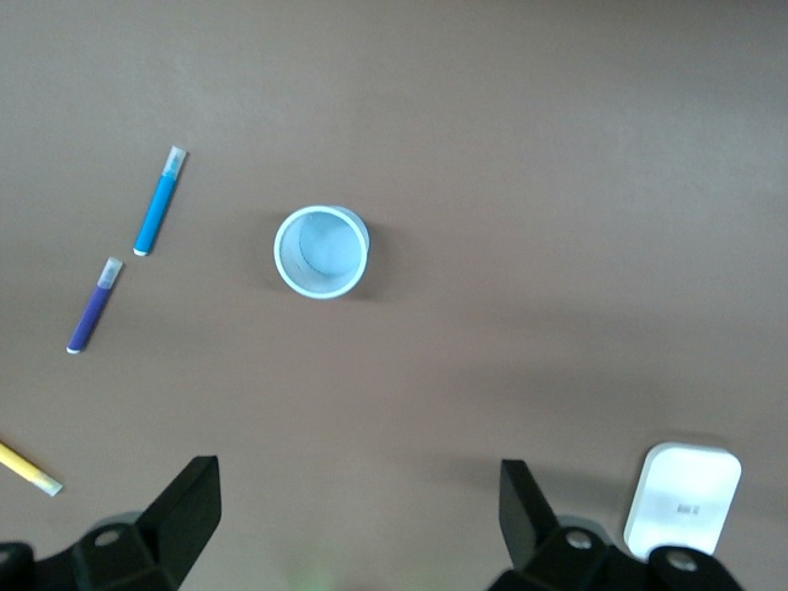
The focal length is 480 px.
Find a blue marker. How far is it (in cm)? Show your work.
Pixel: (160, 200)
Edges: (139, 255), (179, 148)
Apparent size = √((179 − 139)² + (255 − 148)²) = 114 px
True size ≈ 13.2 cm
Depth = focal length × true size ÷ apparent size = 480 × 13.2 ÷ 114 = 55.6 cm
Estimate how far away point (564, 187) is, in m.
0.544
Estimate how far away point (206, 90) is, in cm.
51.8
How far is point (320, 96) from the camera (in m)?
0.520
